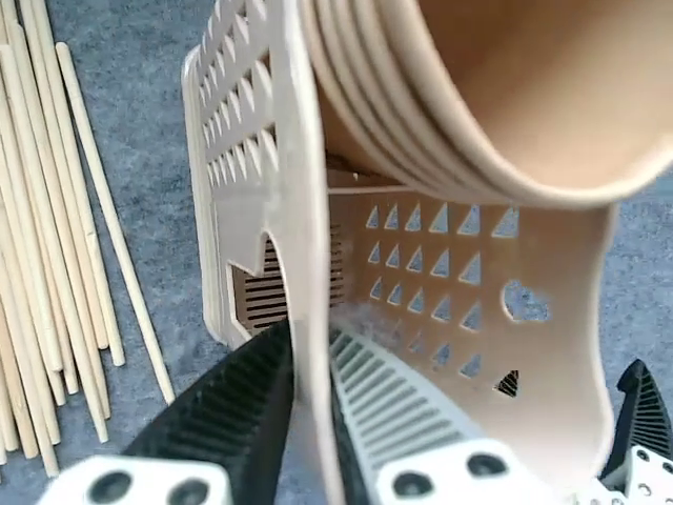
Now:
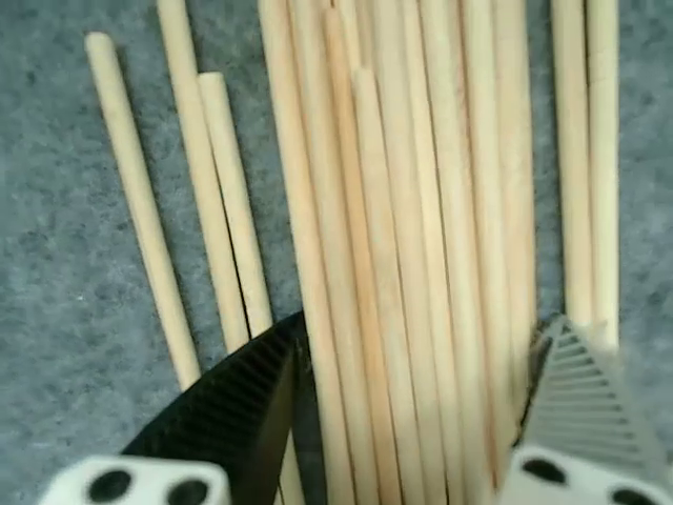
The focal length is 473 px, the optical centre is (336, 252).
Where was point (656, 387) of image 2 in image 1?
[142, 245]
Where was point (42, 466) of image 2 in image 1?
out of view
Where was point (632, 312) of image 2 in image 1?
[122, 208]
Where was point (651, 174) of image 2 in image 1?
[118, 145]
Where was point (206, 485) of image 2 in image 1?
on the gripper
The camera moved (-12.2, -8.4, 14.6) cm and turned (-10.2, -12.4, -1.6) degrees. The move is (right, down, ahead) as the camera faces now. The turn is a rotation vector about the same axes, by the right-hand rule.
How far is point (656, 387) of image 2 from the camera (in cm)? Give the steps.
Same point in image 1: (142, 245)
Lens distortion: small
Without the rotation = (142, 245) rotated by (10.2, 12.4, 1.6) degrees = (253, 159)
Disparity in x = 253 - 656 = -403 px
Pixels from centre = 253 - 336 = -83 px
Depth = (focal length × move right - pixels from centre × move ahead) / disparity = (473 × (-12.2) - (-83) × 14.6) / (-403) = (-5770.6 - (-1211.8)) / (-403) = -4558.8 / (-403) = 11.3 cm
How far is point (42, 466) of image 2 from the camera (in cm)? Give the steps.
Same point in image 1: out of view, so can't triangulate
Depth ≈ 12.7 cm
